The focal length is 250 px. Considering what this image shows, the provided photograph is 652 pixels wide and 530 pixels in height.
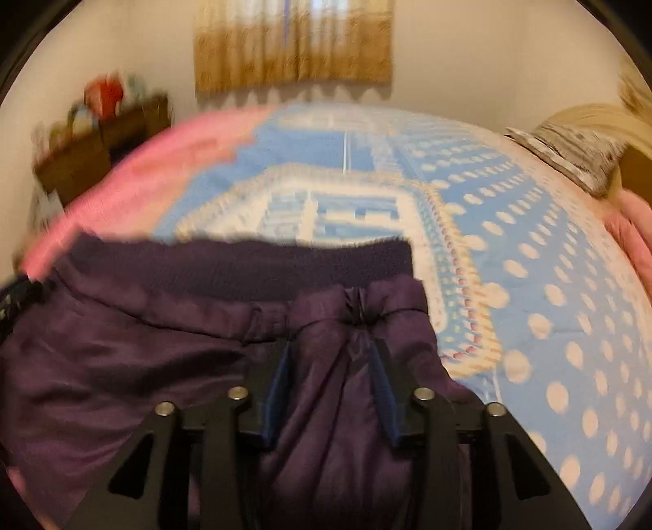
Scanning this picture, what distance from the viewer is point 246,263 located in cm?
17.8

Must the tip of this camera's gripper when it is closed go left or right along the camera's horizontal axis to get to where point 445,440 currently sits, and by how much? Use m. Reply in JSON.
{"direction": "right", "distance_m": 0.030}

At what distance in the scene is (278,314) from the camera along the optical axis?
156 millimetres

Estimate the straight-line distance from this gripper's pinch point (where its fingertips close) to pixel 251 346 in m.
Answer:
0.052

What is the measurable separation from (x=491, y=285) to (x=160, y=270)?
30.4 cm

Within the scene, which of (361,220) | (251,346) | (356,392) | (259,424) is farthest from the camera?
(361,220)

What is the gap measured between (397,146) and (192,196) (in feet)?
1.390

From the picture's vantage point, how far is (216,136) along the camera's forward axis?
0.570 m

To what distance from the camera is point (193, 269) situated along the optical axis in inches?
6.84

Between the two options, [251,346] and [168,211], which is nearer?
[251,346]

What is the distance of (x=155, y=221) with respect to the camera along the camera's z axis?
0.921 ft

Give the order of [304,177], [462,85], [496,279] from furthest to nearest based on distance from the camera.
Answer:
[462,85]
[304,177]
[496,279]

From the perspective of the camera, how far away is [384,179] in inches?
13.77

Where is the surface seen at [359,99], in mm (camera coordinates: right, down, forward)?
(216, -1265, 1424)

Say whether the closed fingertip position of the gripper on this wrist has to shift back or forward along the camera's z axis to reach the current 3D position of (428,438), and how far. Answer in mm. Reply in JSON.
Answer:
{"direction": "back", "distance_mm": 75}

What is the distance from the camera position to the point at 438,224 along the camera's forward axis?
10.71 inches

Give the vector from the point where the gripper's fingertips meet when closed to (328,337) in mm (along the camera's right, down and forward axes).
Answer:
(-1, -6, 2)

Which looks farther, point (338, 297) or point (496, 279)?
point (496, 279)

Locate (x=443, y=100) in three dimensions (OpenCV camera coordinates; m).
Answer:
(0.815, -1.278, 1.310)

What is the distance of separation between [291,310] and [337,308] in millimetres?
29

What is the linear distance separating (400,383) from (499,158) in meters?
0.736

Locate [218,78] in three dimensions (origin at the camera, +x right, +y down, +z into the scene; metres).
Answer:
(-0.807, -1.475, 1.251)

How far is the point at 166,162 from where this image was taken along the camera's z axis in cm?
45.3

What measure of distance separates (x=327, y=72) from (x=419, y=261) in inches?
67.32

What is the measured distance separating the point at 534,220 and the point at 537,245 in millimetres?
85

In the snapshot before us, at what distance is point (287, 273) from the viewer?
0.174m
